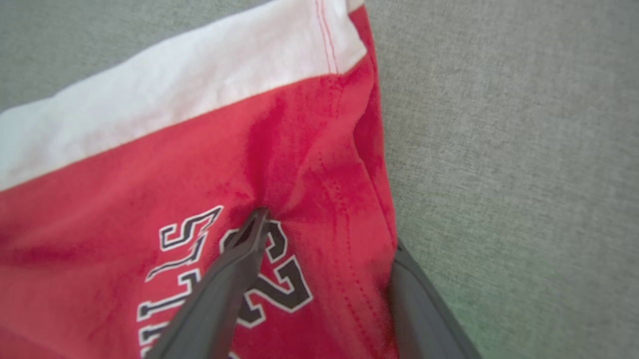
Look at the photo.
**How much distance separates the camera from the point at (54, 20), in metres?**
0.14 metres

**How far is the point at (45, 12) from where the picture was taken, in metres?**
0.15 metres

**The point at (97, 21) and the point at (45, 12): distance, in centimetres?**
6 centimetres

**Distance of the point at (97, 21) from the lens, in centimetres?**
13 centimetres

